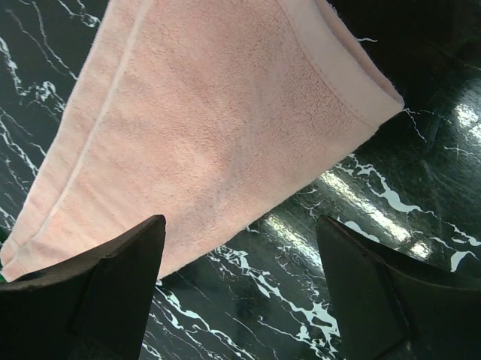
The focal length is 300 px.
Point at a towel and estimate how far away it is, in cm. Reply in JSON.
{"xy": [209, 108], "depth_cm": 20.1}
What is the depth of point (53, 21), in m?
0.24
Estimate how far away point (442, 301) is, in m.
0.06
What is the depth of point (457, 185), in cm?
15.5
